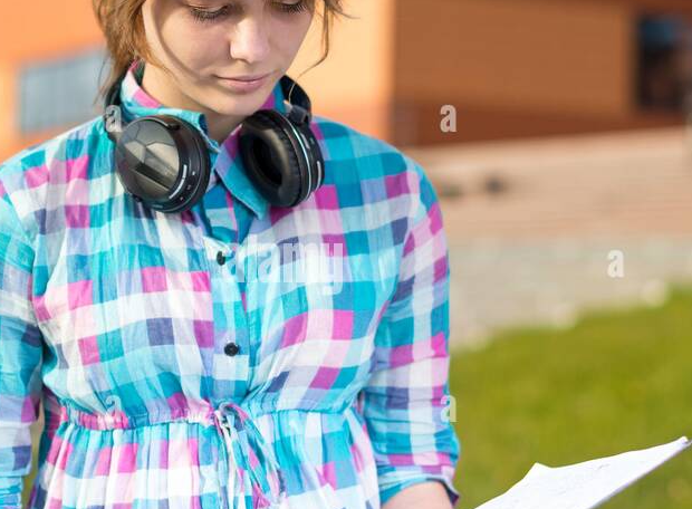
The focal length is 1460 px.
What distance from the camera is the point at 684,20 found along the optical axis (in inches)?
1067

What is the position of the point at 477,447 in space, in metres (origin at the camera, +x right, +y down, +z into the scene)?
(0.82, 1.21, 9.20)

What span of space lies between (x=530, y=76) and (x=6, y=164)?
23906mm

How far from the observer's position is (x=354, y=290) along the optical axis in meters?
2.11

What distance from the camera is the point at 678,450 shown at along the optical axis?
1.79 metres

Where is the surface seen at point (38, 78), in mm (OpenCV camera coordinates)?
(-6534, -3734, 30993)

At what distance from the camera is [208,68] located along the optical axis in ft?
6.46

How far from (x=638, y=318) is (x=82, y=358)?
10.2m

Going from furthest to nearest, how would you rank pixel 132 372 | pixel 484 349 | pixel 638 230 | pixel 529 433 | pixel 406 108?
1. pixel 406 108
2. pixel 638 230
3. pixel 484 349
4. pixel 529 433
5. pixel 132 372

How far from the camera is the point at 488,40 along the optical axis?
81.7 ft

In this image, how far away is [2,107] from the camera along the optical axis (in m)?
32.1

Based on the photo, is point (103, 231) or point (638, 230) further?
point (638, 230)

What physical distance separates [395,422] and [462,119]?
22498mm

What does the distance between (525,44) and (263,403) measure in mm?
23843

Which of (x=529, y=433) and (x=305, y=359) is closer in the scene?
(x=305, y=359)

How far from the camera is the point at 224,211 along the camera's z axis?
2065 millimetres

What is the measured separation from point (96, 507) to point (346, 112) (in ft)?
73.5

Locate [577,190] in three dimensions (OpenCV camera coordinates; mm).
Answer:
(3112, -859, 19896)

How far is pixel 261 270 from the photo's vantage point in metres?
2.05

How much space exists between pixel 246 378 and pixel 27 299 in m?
0.32

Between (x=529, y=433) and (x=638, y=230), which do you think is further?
(x=638, y=230)

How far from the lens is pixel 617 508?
7.58 m

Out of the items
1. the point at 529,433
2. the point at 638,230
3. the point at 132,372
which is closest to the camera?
the point at 132,372
